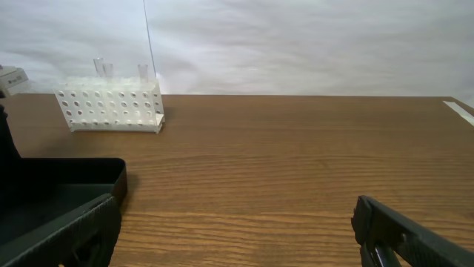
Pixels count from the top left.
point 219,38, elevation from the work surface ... 14 centimetres
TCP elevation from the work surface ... 18 centimetres
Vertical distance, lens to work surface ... 26 centimetres
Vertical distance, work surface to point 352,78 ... 5 centimetres
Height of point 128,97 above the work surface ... 7 centimetres
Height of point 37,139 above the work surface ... 0 centimetres
